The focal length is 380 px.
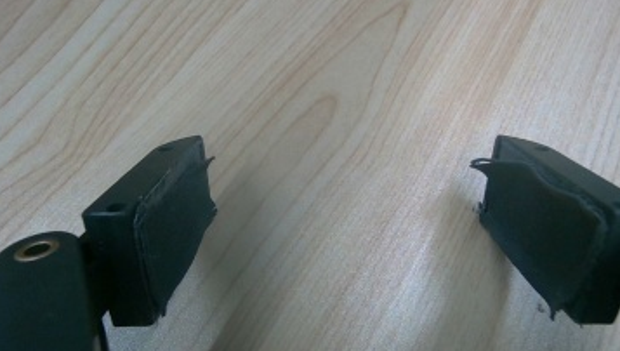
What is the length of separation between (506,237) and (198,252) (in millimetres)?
78

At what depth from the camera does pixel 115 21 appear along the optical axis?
0.14 meters

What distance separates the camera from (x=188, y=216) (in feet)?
0.27

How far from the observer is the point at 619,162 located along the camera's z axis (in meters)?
0.11

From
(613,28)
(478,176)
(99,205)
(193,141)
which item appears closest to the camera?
(99,205)

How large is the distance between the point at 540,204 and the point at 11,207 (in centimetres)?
13.6

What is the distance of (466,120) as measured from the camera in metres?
0.12

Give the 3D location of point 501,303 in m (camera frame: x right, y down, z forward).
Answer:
(0.050, 0.033, 0.096)

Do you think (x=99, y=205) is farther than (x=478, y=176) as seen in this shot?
No

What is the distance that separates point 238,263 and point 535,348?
0.08 m

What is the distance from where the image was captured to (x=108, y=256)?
66 mm

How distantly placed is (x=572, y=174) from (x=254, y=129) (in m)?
0.08

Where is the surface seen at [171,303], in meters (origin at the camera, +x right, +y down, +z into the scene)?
(-0.036, 0.033, 0.098)

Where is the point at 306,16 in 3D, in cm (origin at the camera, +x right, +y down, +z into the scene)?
(-0.1, -5.8, 13.6)

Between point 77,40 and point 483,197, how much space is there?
0.474ft

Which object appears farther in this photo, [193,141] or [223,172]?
[223,172]

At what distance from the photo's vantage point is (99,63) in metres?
0.13

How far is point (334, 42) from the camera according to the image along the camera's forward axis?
0.13 meters

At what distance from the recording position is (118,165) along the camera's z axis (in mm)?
113

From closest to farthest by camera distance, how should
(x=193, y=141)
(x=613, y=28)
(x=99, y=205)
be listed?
(x=99, y=205), (x=193, y=141), (x=613, y=28)

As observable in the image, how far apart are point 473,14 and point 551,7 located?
0.03 metres

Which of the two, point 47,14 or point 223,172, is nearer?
point 223,172

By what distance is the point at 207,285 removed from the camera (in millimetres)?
99
